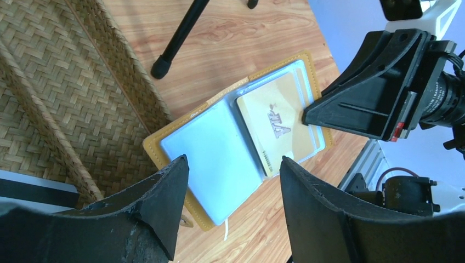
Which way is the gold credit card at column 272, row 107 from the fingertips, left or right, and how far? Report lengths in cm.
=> right 3.1 centimeters
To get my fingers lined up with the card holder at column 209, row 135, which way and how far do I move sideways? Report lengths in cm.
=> left 2.0 centimeters
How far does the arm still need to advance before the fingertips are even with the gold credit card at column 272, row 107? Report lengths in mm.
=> 64 millimeters
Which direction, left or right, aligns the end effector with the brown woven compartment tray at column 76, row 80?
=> left
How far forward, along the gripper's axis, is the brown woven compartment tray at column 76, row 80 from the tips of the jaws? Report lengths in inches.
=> 4.2 inches
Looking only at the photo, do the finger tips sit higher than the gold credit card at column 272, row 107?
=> no
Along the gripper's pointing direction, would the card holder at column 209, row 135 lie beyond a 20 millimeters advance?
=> yes
